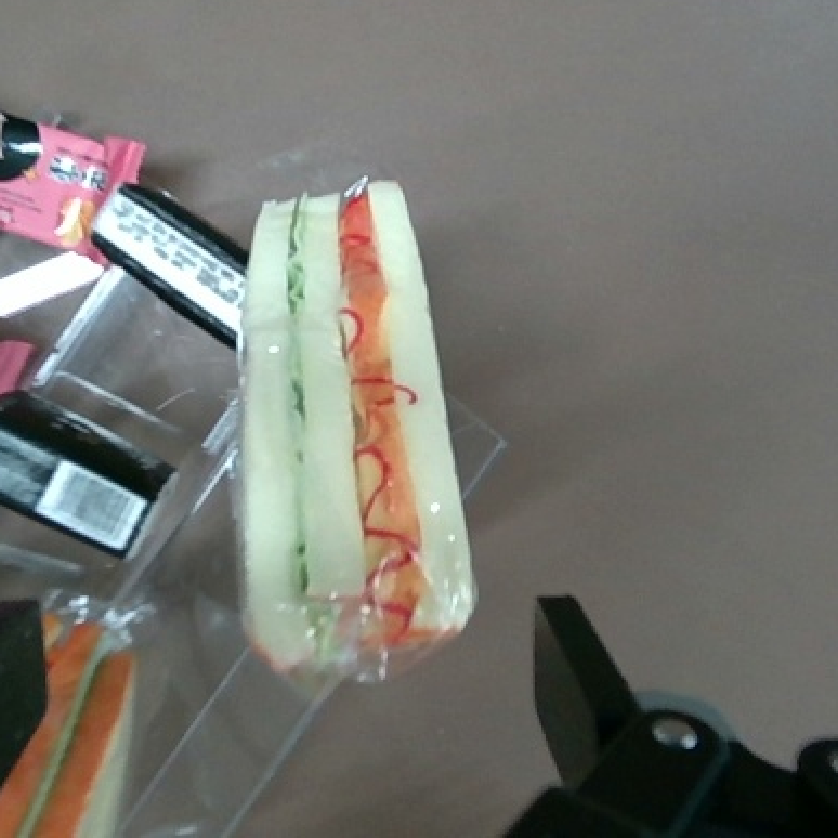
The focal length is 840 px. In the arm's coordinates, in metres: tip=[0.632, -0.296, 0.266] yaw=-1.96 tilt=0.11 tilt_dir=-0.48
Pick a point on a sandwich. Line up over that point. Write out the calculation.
Sandwich: at (354, 427)
Where the gripper would land: (305, 558)
Gap right in the picture: about 0.011 m
Gap up in the picture: about 0.025 m
Picture right, in the arm's axes = (cos(yaw), sin(yaw)) = (cos(-1.96), sin(-1.96)) = (-0.379, -0.925)
Picture up, in the arm's axes = (-sin(yaw), cos(yaw)) = (0.925, -0.379)
Move = gap right * picture right + gap up * picture up = 0.011 * (-0.379, -0.925) + 0.025 * (0.925, -0.379) = (0.019, -0.020) m
Target = tip + move = (0.632, -0.296) + (0.019, -0.020) = (0.651, -0.316) m
Distance to move = sqrt(0.019^2 + (-0.020)^2) = 0.028 m
Lined up before moving (within 0.02 m)? 0.028 >= 0.02, so no
